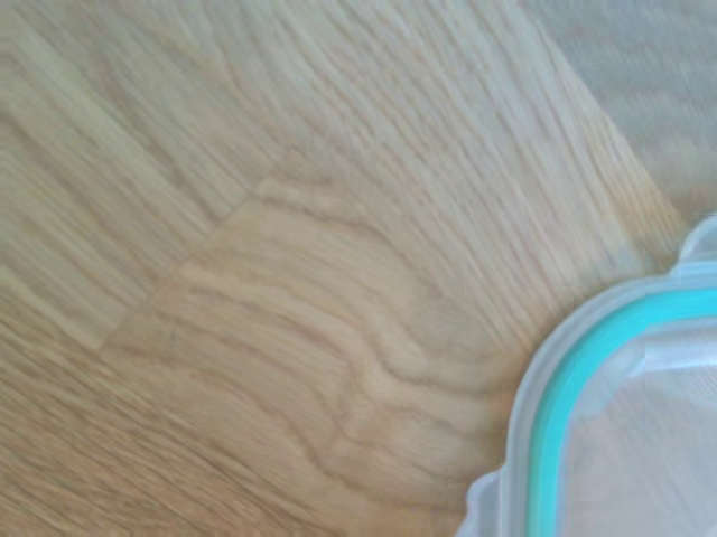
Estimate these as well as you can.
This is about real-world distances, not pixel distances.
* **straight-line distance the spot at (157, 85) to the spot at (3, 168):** 2.7 cm
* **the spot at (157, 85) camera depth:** 11.1 cm
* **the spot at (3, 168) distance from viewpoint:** 10.6 cm
